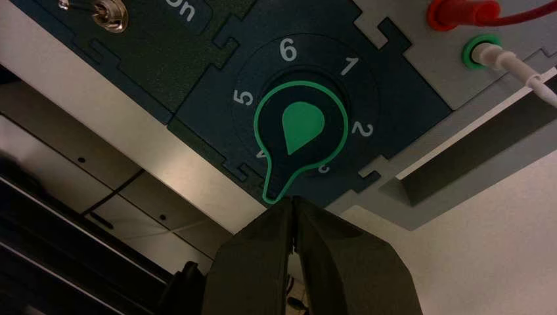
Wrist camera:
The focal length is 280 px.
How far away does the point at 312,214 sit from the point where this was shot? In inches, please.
4.3 inches
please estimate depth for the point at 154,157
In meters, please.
0.277 meters
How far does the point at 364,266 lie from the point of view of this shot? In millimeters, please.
72 millimeters
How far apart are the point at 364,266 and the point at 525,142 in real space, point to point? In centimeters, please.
11.5 centimeters
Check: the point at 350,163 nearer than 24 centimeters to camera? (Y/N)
Y
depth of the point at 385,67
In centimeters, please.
12.4 centimeters
